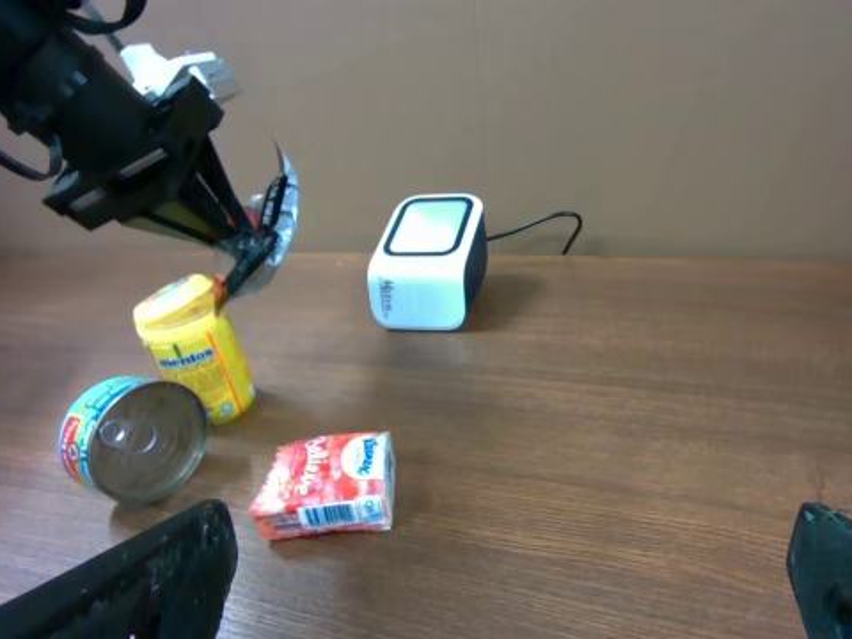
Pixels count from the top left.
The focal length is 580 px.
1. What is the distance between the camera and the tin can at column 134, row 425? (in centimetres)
The camera is 33.8 cm from the tin can at column 134, row 425.
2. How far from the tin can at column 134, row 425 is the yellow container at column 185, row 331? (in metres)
Best guess: 0.070 m.
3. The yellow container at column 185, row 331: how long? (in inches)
About 4.0 in.
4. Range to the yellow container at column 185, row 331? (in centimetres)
It's about 38.1 cm away.
